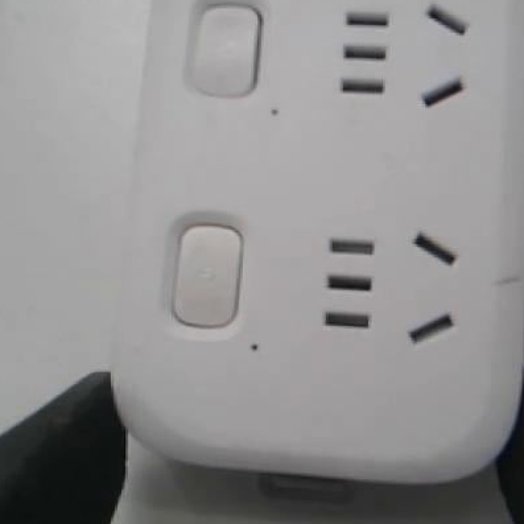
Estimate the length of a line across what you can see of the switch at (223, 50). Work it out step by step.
Real size ≈ 1.1 cm
Opposite edges: (196, 48), (258, 54)
Size in pixels = √((258 − 196)² + (54 − 48)²) = 62 px
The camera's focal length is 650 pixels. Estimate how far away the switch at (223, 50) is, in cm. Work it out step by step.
Depth = focal length × real size ÷ size in pixels = 650 × 1.1 ÷ 62 = 11.5 cm
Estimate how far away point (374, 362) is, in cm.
10.4
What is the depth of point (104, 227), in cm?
14.8
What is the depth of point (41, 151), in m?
0.151
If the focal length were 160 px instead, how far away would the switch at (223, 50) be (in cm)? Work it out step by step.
Depth = focal length × real size ÷ size in pixels = 160 × 1.1 ÷ 62 = 2.8 cm
